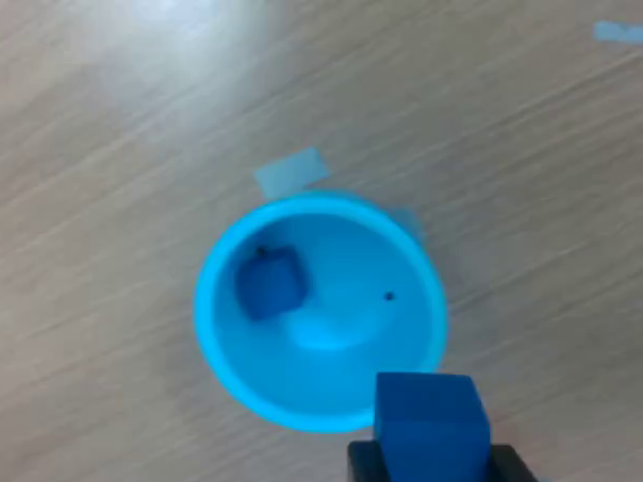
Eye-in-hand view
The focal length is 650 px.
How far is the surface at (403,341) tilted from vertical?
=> 2 degrees
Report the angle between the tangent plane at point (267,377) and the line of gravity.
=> 1 degree
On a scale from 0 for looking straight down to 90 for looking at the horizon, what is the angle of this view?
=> 15 degrees
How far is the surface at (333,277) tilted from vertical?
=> 89 degrees
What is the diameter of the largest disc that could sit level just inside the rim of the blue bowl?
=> 9.1 cm
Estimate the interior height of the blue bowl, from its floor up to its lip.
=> 7.0 cm
